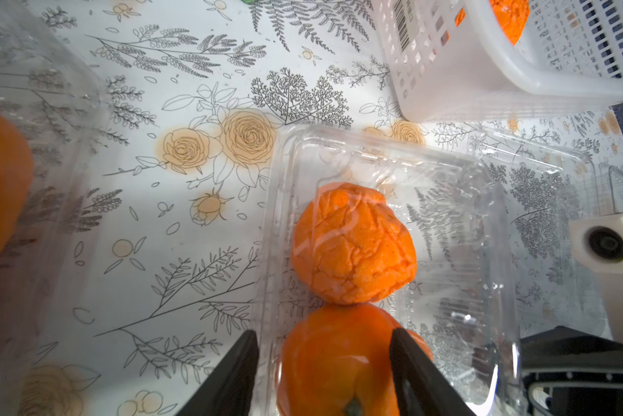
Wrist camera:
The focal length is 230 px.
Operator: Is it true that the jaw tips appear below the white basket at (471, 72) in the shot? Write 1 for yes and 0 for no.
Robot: 1
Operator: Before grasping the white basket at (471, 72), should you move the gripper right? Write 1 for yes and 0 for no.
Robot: 1
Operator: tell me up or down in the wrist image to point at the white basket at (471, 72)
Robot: up
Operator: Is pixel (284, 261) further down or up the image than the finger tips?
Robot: up
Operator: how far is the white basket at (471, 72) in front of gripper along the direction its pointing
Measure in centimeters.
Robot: 9.3 centimeters
